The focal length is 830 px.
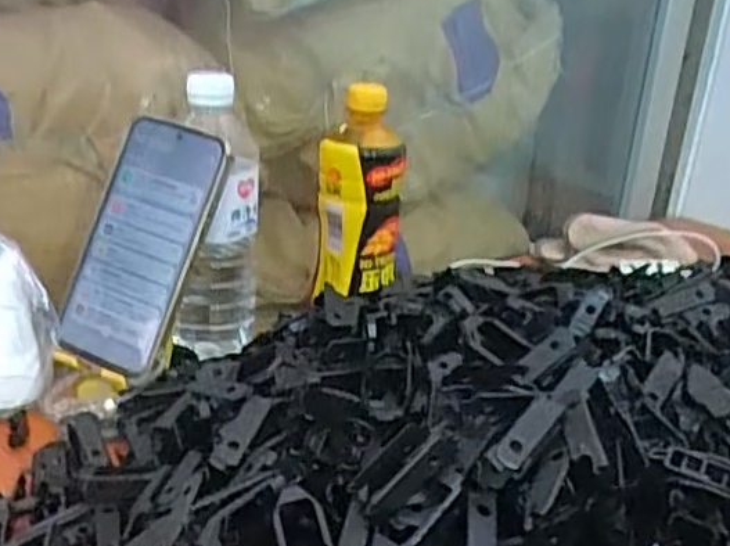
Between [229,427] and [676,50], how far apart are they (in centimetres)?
88.6

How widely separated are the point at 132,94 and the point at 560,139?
0.74m

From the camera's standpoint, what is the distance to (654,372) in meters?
0.41

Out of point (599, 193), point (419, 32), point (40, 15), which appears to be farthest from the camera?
point (599, 193)

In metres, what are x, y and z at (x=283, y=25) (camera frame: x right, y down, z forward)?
(-0.072, -0.216, 0.735)

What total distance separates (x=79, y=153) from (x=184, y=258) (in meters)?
0.15

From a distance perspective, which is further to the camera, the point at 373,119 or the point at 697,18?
the point at 697,18

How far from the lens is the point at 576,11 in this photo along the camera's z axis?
3.683ft

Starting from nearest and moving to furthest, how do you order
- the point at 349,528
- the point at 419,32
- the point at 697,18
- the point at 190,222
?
the point at 349,528, the point at 190,222, the point at 419,32, the point at 697,18

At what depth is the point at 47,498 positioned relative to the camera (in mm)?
434

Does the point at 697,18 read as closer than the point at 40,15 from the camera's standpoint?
No

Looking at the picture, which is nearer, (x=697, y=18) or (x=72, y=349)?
(x=72, y=349)

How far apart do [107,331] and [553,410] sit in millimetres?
307

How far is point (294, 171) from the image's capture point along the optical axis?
2.644 ft

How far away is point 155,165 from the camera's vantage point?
54.3 cm

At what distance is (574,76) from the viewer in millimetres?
1167

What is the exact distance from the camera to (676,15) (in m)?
1.04

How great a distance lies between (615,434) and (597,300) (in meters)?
0.13

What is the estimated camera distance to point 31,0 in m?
0.59

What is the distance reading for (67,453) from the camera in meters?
0.46

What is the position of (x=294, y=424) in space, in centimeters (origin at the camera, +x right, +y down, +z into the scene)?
(-3.4, 7.4, 39.9)

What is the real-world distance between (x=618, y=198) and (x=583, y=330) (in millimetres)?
720

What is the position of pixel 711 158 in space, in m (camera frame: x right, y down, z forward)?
(0.456, -0.150, 1.123)
